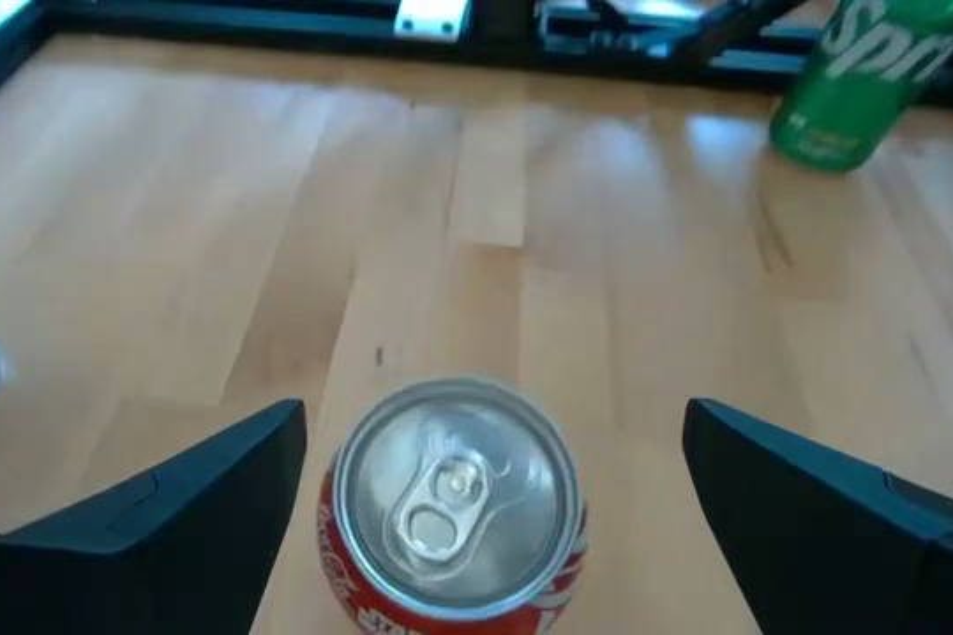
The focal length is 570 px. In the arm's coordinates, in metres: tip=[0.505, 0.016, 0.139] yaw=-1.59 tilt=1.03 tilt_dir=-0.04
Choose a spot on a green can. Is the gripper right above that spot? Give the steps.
Green can: at (892, 37)
Spot straight below the gripper: (478, 471)
Gap right in the picture ≈ 0.237 m
Gap up in the picture ≈ 0.260 m
Picture right, in the arm's axes = (cos(yaw), sin(yaw)) = (cos(-1.59), sin(-1.59)) = (-0.019, -1.000)
Picture up, in the arm's axes = (-sin(yaw), cos(yaw)) = (1.000, -0.019)
Move = gap right · picture right + gap up · picture up = 0.237 · (-0.019, -1.000) + 0.260 · (1.000, -0.019) = (0.255, -0.242) m
New position = tip + move = (0.505, 0.016) + (0.255, -0.242) = (0.760, -0.226) m
Distance to move = √(0.255² + (-0.242)²) = 0.352 m
Lined up (within 0.02 m)? 0.352 ≥ 0.02, so no
